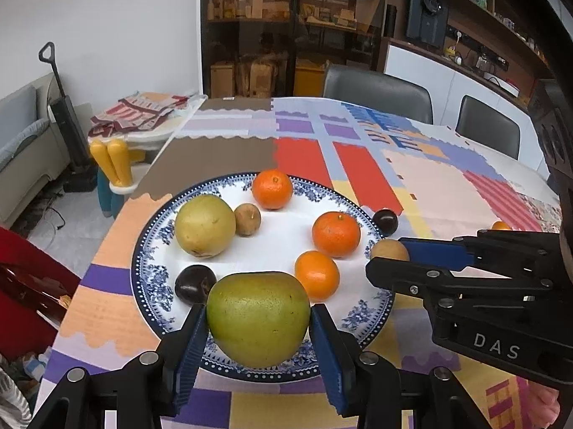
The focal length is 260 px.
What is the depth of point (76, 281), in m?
0.341
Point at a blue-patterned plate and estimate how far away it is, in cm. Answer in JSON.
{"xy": [360, 308], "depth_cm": 17.3}
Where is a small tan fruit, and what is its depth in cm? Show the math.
Pixel: (248, 217)
Opposite edges: (246, 203), (249, 235)
Apparent size = sqrt((249 - 246)^2 + (235 - 203)^2) = 32 px
True size: about 2.8 cm
Distance from the camera = focal length * true size / apparent size = 260 * 2.8 / 32 = 22.8 cm
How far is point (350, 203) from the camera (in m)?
0.254
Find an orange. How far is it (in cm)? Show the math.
Pixel: (316, 270)
Opposite edges: (304, 253), (331, 294)
Apparent size = sqrt((331 - 304)^2 + (294 - 253)^2) = 49 px
True size: about 3.5 cm
Distance from the camera = focal length * true size / apparent size = 260 * 3.5 / 49 = 18.6 cm
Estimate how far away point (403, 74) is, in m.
0.844
